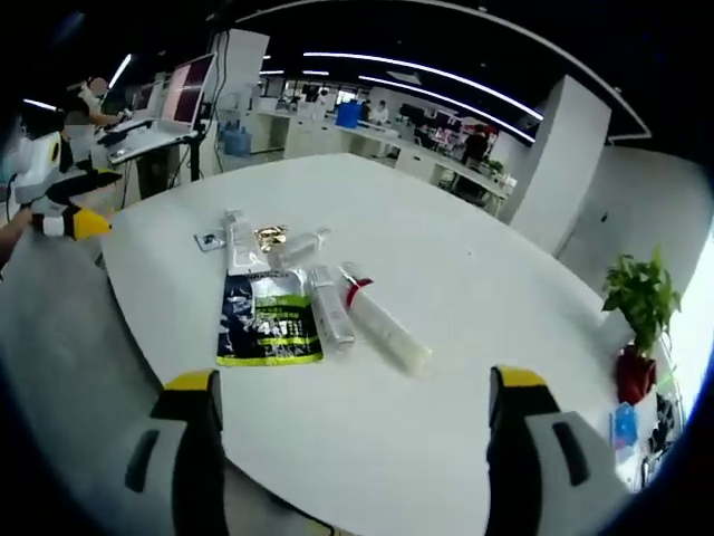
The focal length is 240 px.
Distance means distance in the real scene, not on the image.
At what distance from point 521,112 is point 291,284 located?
6.012 m

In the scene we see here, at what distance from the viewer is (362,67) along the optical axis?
417.0 cm

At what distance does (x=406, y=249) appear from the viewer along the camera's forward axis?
47.1cm

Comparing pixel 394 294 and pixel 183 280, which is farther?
pixel 394 294

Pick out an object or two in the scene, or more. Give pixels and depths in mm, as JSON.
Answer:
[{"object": "loose cluster mid-tabletop", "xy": [480, 290], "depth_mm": 424}]

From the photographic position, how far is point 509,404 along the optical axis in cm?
6.3

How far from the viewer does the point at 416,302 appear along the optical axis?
352 mm

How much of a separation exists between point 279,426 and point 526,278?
68.0 centimetres

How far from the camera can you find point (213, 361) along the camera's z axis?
19.7cm

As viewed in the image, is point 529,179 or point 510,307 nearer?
point 510,307

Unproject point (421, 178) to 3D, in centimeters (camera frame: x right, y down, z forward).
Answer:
(66.8, -89.0, 217.9)

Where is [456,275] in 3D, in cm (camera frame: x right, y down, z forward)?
(20.7, 1.8, 44.5)

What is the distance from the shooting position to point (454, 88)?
388.5 cm

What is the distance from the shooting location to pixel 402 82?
14.151 feet

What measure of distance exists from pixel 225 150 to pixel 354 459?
3.839 meters

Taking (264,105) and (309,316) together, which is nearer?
(309,316)

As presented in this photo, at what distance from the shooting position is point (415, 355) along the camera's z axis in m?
0.247

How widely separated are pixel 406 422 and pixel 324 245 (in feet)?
1.013
